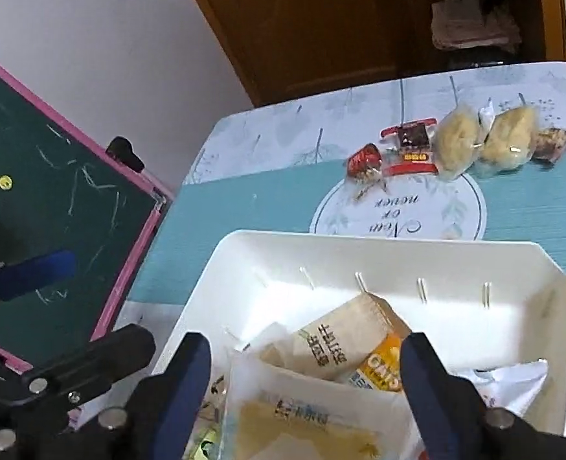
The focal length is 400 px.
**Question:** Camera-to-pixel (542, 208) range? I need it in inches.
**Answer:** 13.5 in

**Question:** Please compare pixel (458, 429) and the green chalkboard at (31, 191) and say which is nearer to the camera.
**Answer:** pixel (458, 429)

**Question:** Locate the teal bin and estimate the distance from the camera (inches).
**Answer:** The camera can't see the teal bin from here.

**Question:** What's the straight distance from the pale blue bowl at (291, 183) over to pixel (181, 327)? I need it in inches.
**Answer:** I can't find the pale blue bowl in this picture.

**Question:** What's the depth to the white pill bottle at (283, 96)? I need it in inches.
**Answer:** The camera can't see the white pill bottle from here.

